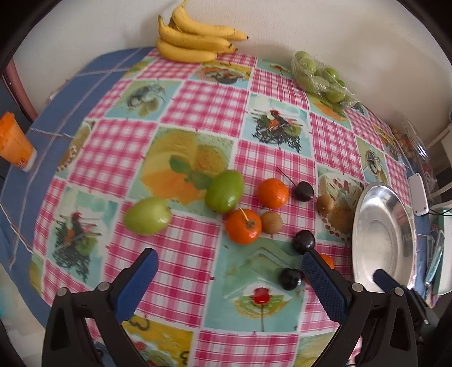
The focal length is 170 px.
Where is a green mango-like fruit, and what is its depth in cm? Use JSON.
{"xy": [225, 191], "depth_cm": 17.5}
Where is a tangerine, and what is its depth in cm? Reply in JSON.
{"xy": [272, 191], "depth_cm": 18.5}
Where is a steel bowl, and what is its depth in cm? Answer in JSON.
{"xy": [375, 218], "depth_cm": 23.1}
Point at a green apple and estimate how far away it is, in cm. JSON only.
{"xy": [149, 216], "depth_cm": 15.3}
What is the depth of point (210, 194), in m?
0.175
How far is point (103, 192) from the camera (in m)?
0.184
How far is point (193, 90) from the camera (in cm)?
26.3
